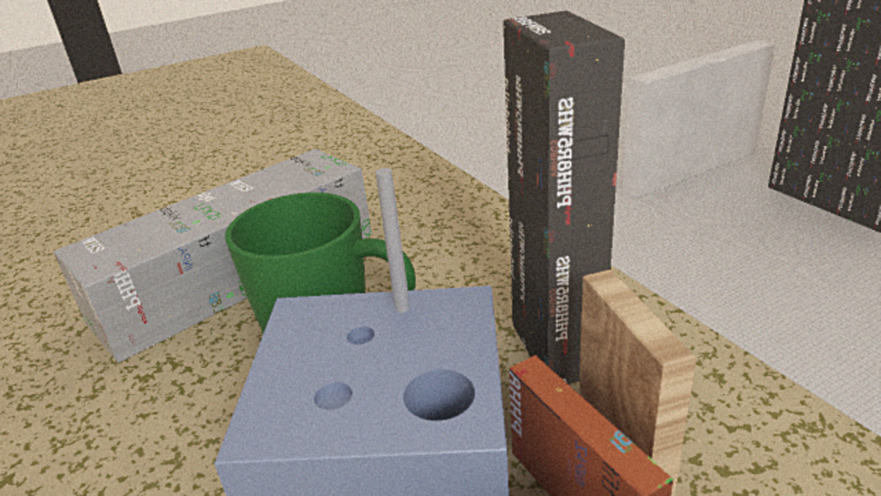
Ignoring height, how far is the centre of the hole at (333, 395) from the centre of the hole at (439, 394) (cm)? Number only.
4.1
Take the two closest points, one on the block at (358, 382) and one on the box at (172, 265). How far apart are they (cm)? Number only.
9.4
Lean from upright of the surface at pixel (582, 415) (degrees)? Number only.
90
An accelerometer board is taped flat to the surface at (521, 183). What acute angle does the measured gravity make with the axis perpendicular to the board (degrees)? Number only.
90
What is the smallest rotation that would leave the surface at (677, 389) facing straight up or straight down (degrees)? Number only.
90
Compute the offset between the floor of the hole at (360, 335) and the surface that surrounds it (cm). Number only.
0.6
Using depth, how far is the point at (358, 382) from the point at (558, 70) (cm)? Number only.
14.2
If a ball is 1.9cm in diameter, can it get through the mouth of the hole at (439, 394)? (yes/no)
yes
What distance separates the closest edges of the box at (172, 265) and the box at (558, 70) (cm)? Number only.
14.4
